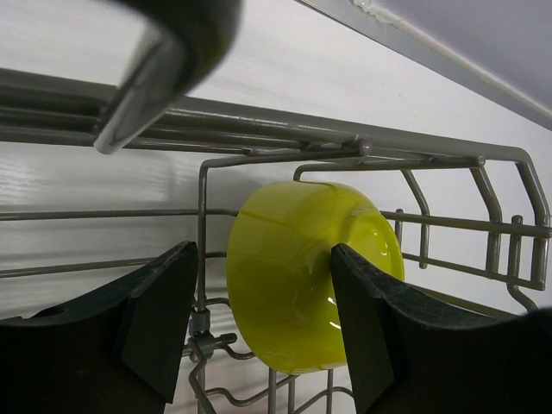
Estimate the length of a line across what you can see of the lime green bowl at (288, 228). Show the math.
Physical size ≈ 9.6 cm
Opposite edges: (251, 347), (358, 191)
Size in pixels = √((358 − 251)² + (347 − 191)²) = 189 px
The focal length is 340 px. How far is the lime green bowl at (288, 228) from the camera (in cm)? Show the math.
Distance from the camera = focal length × physical size / size in pixels = 340 × 9.6 / 189 = 17.3 cm
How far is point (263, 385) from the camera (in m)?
0.273
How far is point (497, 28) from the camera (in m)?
0.309
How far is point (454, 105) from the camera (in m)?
0.365
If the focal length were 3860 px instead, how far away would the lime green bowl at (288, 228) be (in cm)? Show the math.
Distance from the camera = focal length × physical size / size in pixels = 3860 × 9.6 / 189 = 196.1 cm
